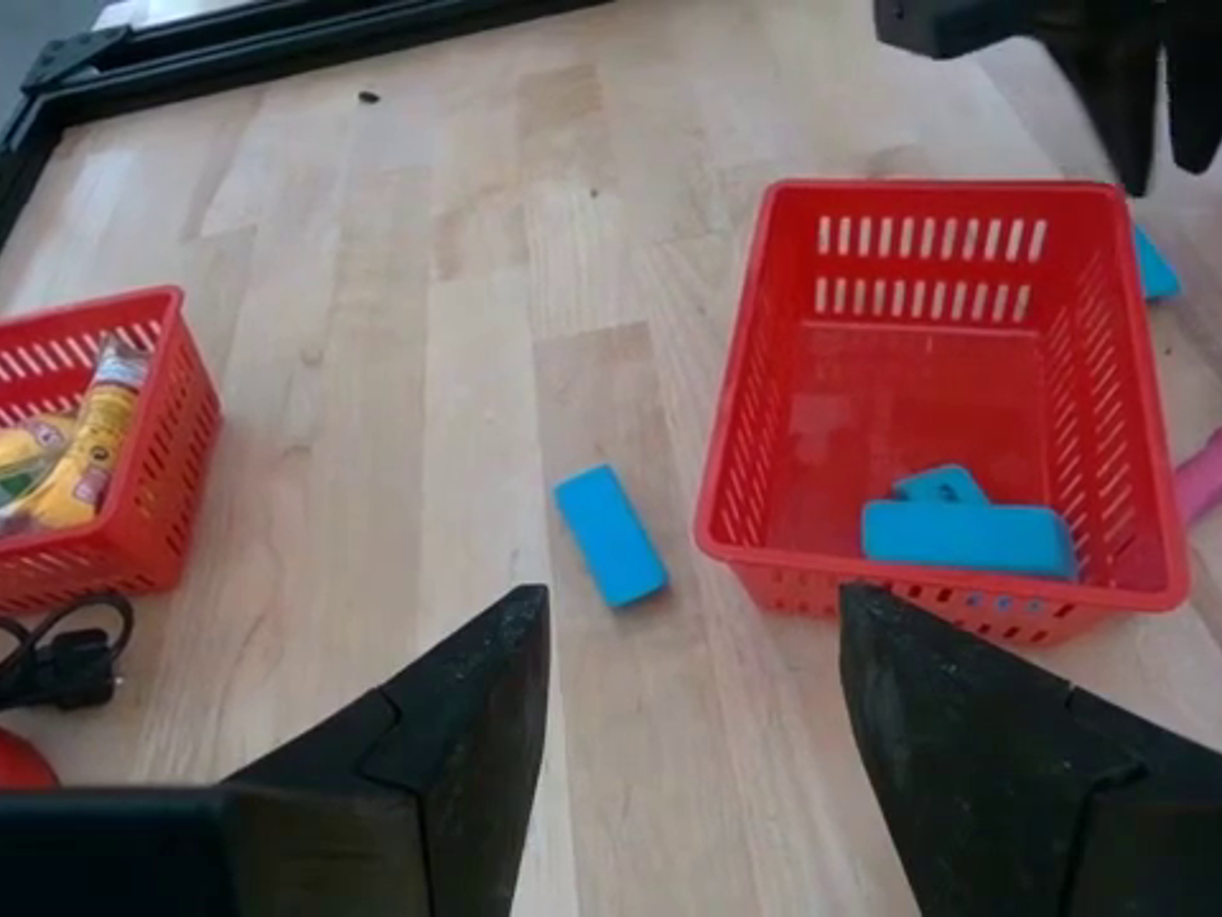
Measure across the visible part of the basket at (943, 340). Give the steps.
Real size ≈ 11.5 cm
Edges: (719, 412), (1159, 412)
Apparent size = 1159 - 719 = 440 px
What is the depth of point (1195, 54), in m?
0.273
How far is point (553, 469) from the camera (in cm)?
30.5
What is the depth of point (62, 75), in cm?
53.6
